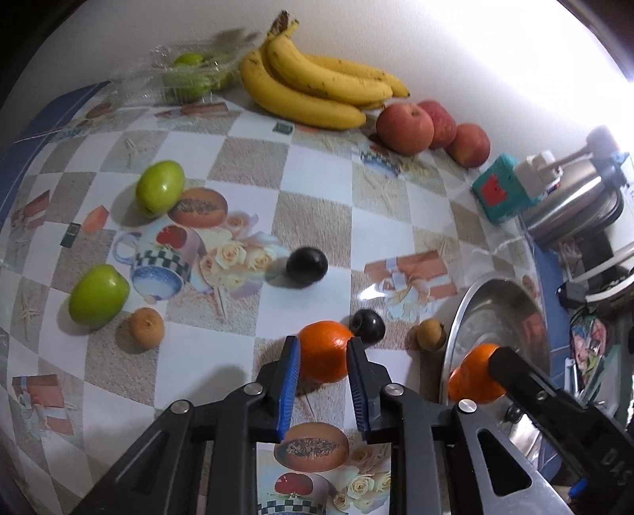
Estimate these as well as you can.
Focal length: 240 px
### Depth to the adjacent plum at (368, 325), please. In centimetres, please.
Approximately 16.1 centimetres

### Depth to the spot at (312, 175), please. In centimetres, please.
Approximately 21.5 centimetres

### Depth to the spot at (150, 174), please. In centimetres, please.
Approximately 13.5 centimetres

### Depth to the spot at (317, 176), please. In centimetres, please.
Approximately 21.5 centimetres

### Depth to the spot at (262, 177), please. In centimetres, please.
Approximately 19.9 centimetres

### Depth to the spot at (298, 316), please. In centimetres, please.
Approximately 17.0 centimetres

